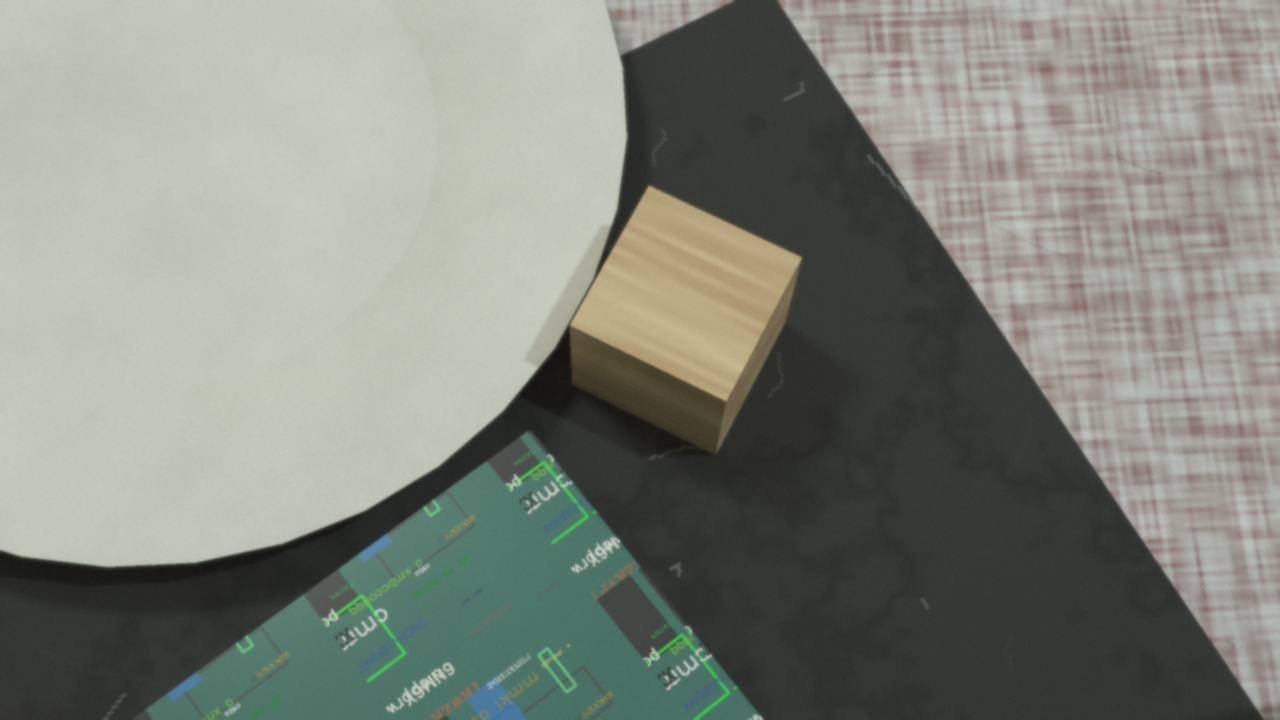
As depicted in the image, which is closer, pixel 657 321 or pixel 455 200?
pixel 657 321

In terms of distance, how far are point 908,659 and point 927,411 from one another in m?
0.066

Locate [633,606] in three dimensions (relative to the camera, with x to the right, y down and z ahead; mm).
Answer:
(-2, 59, 434)

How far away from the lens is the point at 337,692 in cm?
42.5

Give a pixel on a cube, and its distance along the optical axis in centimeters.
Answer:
(681, 319), 43.8 centimeters

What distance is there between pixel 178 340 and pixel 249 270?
2.6cm

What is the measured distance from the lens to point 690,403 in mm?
444

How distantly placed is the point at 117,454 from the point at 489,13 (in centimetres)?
15.7

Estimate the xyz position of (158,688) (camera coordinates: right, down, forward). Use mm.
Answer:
(-119, 81, 446)

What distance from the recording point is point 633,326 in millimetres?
437

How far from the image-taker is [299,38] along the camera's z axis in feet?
1.662

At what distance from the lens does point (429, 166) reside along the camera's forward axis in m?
0.493

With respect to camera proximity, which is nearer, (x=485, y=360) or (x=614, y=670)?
(x=614, y=670)

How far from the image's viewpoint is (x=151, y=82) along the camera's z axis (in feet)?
1.642

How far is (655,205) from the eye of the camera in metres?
0.448

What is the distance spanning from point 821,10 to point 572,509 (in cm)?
17.1

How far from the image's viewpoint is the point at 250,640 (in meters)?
0.429

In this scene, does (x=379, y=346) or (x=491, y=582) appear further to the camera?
(x=379, y=346)
